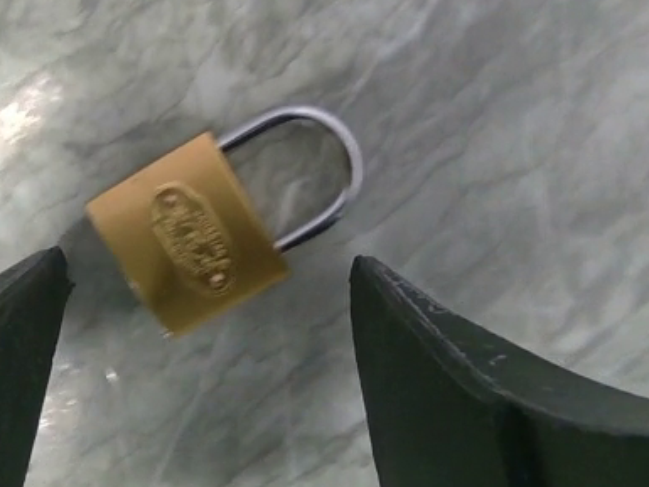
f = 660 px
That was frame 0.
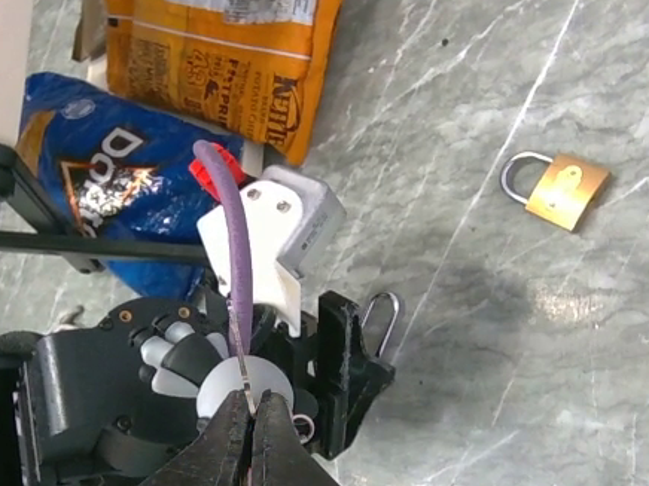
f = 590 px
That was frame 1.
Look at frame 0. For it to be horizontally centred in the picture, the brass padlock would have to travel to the right.
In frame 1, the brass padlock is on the right.
